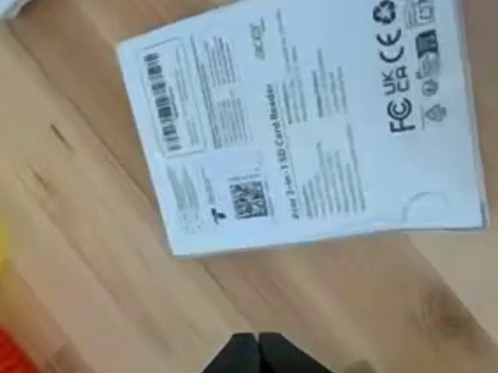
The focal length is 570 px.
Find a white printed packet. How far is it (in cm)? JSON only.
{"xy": [300, 88], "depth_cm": 18.0}
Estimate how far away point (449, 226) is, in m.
0.175
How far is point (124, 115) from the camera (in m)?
0.239
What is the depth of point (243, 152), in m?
0.199
